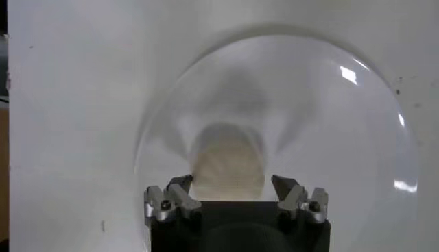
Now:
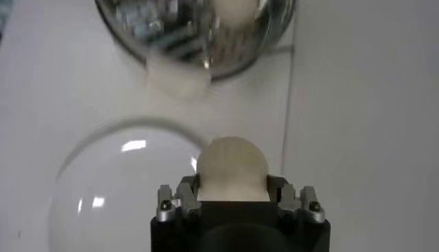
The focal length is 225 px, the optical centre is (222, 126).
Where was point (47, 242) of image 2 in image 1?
[143, 230]
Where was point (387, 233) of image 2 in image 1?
out of view
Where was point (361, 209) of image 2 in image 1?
out of view
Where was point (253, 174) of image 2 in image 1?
moved
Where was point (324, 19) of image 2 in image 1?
out of view
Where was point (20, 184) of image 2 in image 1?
[85, 147]
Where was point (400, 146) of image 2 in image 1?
out of view
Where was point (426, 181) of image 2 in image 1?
out of view
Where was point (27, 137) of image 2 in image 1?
[78, 69]
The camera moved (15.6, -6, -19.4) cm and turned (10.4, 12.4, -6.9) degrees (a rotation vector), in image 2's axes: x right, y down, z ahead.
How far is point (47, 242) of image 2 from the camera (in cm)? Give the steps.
In image 1: (143, 230)
Lens distortion: small
Without the rotation = (143, 230) rotated by (-10.4, -12.4, 6.9) degrees = (51, 286)
Disparity in y = 286 - 242 = 44 px
Pixels from centre = 286 - 126 = 160 px
Depth = (focal length × move down - pixels from centre × move ahead) / disparity = (225 × (-6) - 160 × (-19.4)) / 44 = (-1350 - (-3104)) / 44 = 1754 / 44 = 39.9 cm
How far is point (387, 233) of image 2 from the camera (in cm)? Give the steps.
In image 1: out of view, so can't triangulate
Depth by eye ≈ 61.3 cm
